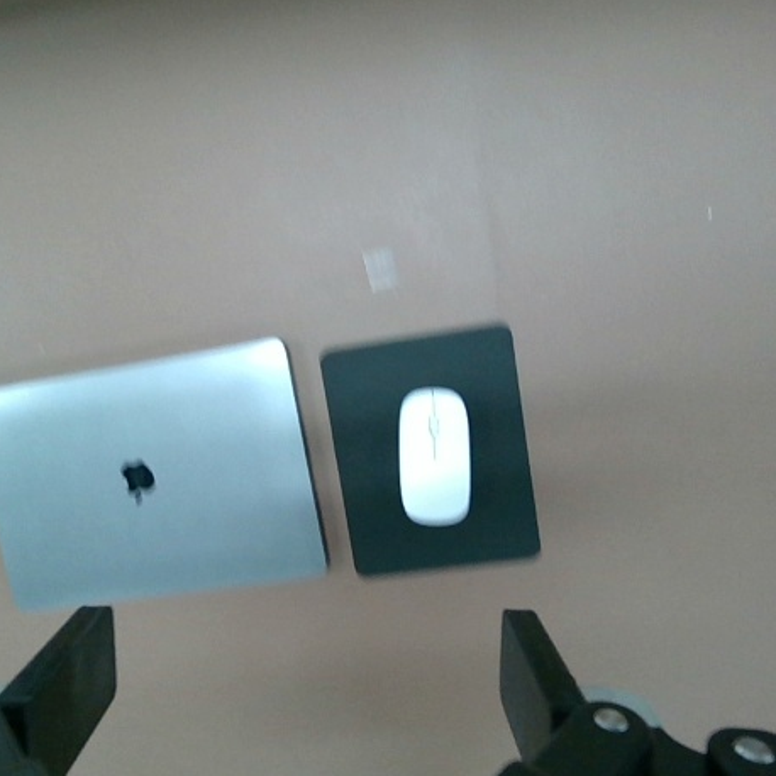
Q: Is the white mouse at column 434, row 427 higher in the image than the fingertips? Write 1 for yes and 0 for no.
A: 1
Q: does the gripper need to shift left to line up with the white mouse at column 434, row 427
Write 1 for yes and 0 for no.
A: 0
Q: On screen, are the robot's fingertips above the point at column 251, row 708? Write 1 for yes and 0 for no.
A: 1
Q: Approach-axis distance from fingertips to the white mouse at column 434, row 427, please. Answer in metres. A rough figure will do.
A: 0.38
